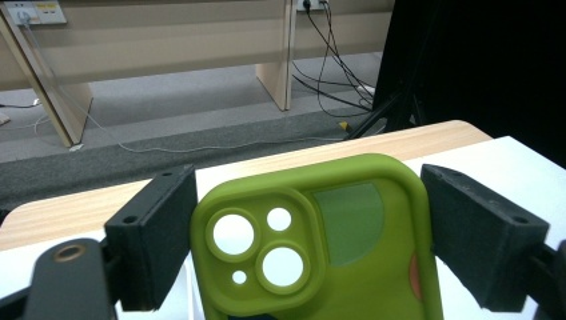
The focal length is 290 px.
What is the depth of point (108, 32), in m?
1.312
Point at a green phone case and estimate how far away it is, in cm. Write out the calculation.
Position in the image: (311, 242)
Endpoints: (191, 237), (430, 237)
Size in pixels = 430 − 191 = 239 px
Physical size ≈ 7.2 cm
Distance = focal length × physical size ÷ size in pixels = 290 × 7.2 ÷ 239 = 8.7 cm
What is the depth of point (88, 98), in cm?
184.0
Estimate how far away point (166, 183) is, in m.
0.083
